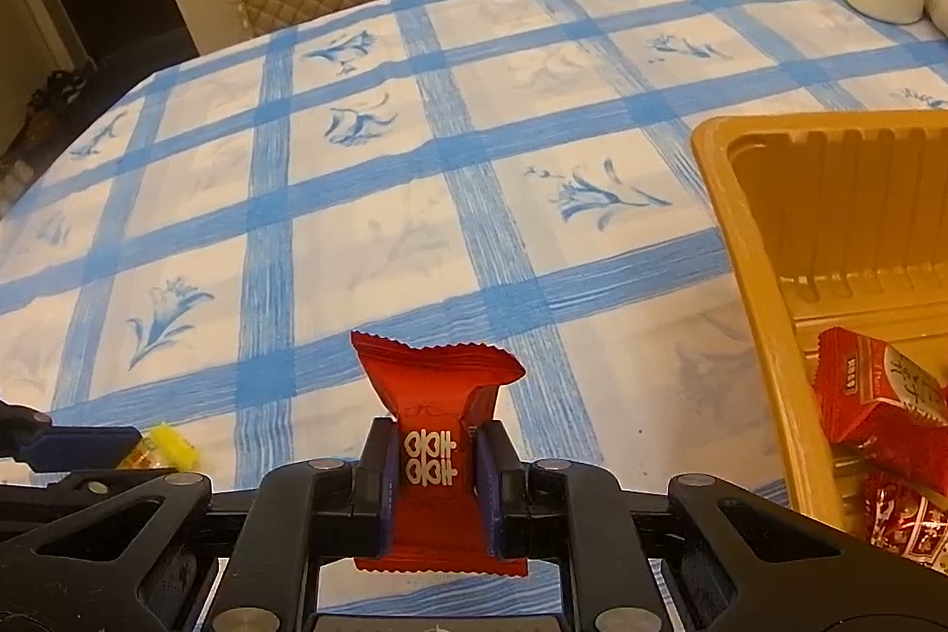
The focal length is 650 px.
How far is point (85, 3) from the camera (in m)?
2.595
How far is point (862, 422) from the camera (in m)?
0.163
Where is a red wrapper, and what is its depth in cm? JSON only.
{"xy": [944, 539], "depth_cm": 14.3}
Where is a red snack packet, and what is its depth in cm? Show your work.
Location: (435, 394)
Edges: (438, 346), (441, 571)
Apparent size = √((441 - 438)² + (571 - 346)²) = 225 px
Real size ≈ 5.2 cm
Depth = focal length × real size / apparent size = 650 × 5.2 / 225 = 15.0 cm
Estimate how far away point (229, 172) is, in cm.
39.7
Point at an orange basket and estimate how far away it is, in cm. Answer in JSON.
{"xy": [871, 224], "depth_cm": 22.4}
